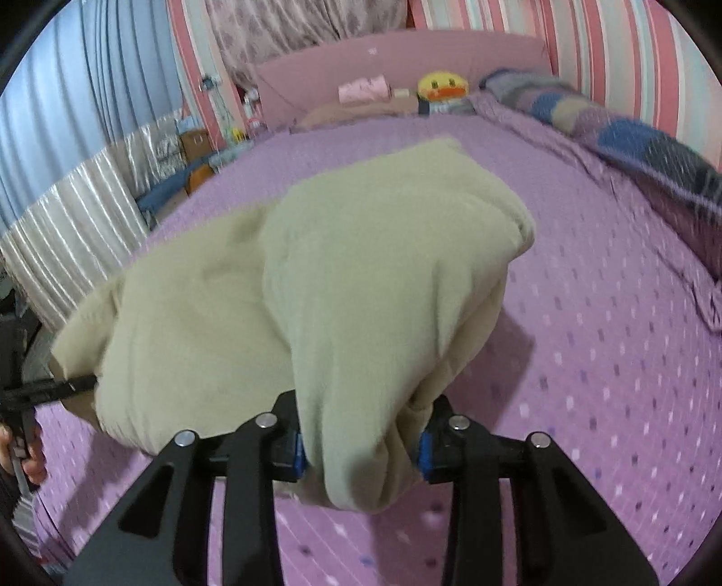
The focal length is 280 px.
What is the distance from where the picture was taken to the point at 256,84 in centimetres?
139.4

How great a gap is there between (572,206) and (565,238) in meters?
0.130

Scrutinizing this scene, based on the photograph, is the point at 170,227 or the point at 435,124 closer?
the point at 170,227

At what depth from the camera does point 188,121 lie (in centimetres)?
158.9

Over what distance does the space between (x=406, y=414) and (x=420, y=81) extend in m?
1.713

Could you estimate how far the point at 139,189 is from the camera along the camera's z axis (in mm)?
1460

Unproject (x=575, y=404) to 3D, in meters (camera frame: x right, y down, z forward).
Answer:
(0.199, 0.099, 0.191)

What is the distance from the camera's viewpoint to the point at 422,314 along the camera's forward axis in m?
0.081

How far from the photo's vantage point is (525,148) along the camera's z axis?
64.4 cm

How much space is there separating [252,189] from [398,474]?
79.6cm

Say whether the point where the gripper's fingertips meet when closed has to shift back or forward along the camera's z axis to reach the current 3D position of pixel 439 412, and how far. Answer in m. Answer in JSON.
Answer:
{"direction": "back", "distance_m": 0.045}

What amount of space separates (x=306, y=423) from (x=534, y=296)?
310mm

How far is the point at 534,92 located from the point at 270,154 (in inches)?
44.75

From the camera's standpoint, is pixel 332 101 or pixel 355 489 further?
pixel 332 101

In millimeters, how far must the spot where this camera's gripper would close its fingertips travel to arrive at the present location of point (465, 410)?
141

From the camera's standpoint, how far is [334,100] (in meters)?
1.401

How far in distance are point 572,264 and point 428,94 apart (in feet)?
4.470

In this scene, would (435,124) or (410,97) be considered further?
(410,97)

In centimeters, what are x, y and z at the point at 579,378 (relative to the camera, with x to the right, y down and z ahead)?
(21.5, 8.0, 20.7)

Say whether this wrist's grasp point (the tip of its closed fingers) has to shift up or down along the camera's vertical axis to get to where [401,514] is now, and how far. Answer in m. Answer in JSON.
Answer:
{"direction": "down", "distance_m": 0.132}

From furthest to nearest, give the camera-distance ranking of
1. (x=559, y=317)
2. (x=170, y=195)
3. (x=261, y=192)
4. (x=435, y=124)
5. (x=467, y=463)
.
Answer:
(x=170, y=195) > (x=435, y=124) > (x=261, y=192) > (x=559, y=317) > (x=467, y=463)

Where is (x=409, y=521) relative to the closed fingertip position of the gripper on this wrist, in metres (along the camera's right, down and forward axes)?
(0.035, 0.136, 0.034)

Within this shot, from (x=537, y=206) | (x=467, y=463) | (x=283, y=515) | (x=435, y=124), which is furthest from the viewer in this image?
(x=435, y=124)

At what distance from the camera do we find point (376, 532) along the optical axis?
16.1 cm

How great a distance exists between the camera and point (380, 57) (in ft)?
3.901

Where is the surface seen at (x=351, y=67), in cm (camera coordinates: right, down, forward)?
(-6.2, -137.1, 125.1)

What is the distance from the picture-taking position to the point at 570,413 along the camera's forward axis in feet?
0.613
